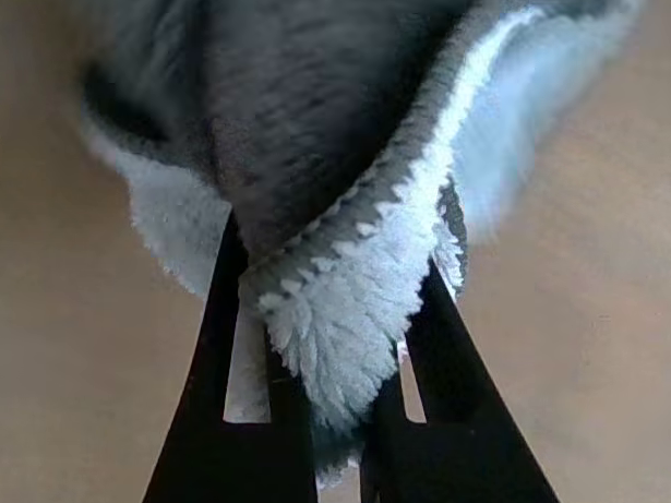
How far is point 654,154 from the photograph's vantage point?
9.20 inches

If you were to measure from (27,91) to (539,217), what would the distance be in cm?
14.7

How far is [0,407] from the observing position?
0.14m

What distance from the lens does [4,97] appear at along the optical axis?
0.394 ft

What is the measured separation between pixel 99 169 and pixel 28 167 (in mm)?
15

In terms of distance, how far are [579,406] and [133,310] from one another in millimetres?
185

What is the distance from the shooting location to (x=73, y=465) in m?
0.15

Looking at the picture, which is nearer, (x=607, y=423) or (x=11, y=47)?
(x=11, y=47)

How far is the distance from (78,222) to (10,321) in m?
0.02

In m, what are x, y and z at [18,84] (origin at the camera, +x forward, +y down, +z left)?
(0.121, -0.030, 0.057)

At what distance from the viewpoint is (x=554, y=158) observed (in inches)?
8.18

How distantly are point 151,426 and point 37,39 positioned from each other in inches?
3.53

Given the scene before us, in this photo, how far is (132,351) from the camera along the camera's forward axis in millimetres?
152

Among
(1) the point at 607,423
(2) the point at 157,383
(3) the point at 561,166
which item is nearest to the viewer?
(2) the point at 157,383

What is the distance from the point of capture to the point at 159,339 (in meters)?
0.15

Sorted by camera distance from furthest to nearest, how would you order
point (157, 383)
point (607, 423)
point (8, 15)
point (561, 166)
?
1. point (607, 423)
2. point (561, 166)
3. point (157, 383)
4. point (8, 15)

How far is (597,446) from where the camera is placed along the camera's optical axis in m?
0.29

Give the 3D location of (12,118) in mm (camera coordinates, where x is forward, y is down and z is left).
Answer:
(123, -24, 59)

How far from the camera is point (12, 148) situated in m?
0.12

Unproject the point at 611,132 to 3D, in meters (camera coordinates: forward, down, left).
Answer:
(0.218, -0.035, -0.079)

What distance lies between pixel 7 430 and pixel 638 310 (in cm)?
21.4

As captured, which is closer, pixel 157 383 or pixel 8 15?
pixel 8 15
